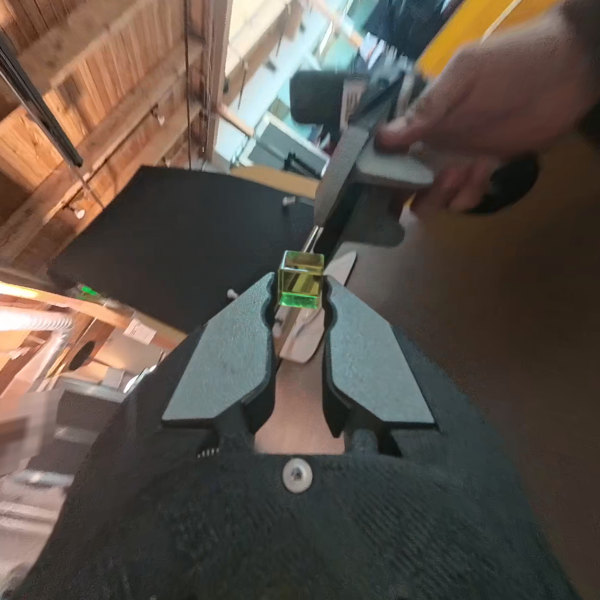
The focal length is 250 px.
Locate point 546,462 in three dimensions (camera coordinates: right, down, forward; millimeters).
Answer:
(123, 81, 126)

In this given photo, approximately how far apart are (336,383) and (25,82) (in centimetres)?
338.0

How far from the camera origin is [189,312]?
36.0cm

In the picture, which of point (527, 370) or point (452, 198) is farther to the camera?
point (452, 198)

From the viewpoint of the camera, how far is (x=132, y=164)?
467.2cm

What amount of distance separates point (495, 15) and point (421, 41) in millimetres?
1742

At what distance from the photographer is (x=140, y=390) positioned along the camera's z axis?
0.071 meters

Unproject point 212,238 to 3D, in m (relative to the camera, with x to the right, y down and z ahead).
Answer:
(-0.143, -0.101, 0.410)

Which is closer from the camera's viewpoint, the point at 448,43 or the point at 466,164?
the point at 466,164

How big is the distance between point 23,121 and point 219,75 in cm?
329.3

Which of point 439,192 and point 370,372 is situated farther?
point 439,192

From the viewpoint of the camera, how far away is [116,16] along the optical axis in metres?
2.621

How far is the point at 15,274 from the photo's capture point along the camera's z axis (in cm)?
301.7

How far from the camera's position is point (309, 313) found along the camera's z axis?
48.3 cm

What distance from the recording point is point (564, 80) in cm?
14.6

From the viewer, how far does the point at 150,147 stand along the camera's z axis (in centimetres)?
477.6

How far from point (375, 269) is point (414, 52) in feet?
6.566

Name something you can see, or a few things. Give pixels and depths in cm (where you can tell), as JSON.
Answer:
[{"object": "black board", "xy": [162, 227], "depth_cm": 44.0}, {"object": "clear yellow-green cube", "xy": [300, 282]}, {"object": "dark table", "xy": [487, 341], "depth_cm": 18.1}]
